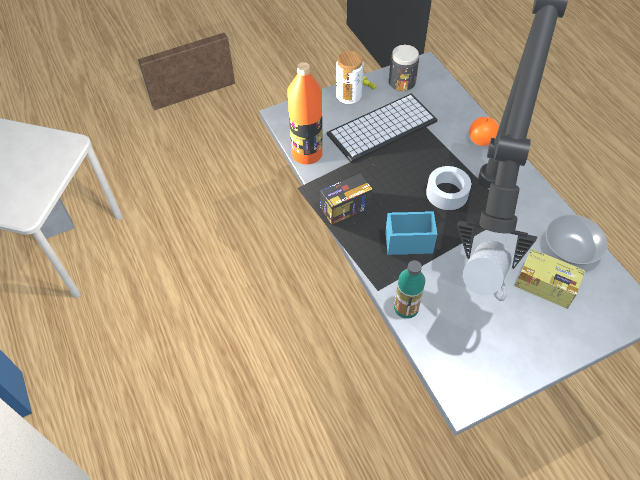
<question>Please tell me the depth of the box seen at [346, 198] as seen from the camera.</question>
<answer>approx. 1.65 meters</answer>
<question>What's the camera depth reading for the bottle seen at [409, 291]?</question>
<answer>approx. 1.43 meters</answer>
<question>Which one is deeper in the image, the point at [403, 81] or the bin seen at [411, 240]?</question>
<answer>the point at [403, 81]</answer>
<question>I'd like to know which is nearer the camera: the point at [113, 321] or the jar seen at [349, 77].</question>
<answer>the jar seen at [349, 77]</answer>
<question>Range to the point at [6, 421]?</question>
<answer>approx. 1.50 meters</answer>
<question>Between the bin seen at [411, 240] and the jar seen at [349, 77], how far is it?</question>
<answer>approx. 0.56 meters</answer>
<question>How far off is the point at [147, 299] from whoever took this picture?</question>
<answer>approx. 2.47 meters</answer>
<question>Which is closer: the point at [434, 125], the point at [376, 64]?</question>
<answer>the point at [434, 125]</answer>
